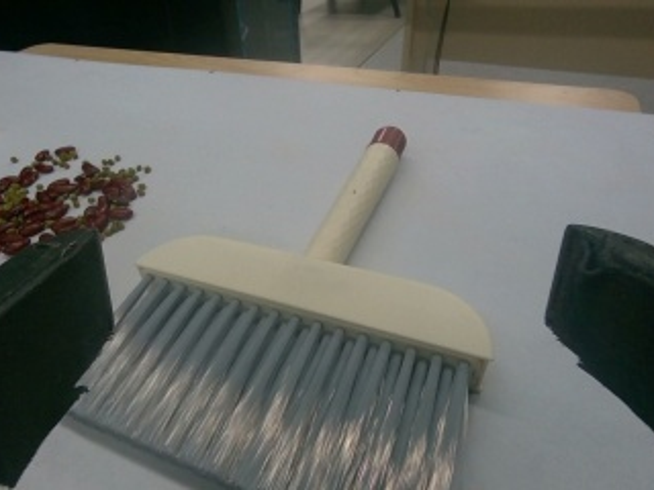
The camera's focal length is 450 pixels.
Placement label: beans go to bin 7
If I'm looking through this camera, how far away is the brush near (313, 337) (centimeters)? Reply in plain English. The brush near (313, 337) appears at a camera distance of 18.2 centimetres.
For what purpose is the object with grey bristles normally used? Sweeping up debris
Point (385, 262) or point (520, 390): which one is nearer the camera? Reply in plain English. Checking point (385, 262) against point (520, 390), the one with less depth is point (520, 390).
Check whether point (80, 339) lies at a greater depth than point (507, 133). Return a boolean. false
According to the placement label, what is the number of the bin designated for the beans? Bin 7
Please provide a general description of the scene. A cream-coloured brush with grey bristles lies on a pale surface between two dark gripper fingers. To the left is a scattered pile of dark red beans and smaller green ones. A light wooden edge runs along the far side of the surface.
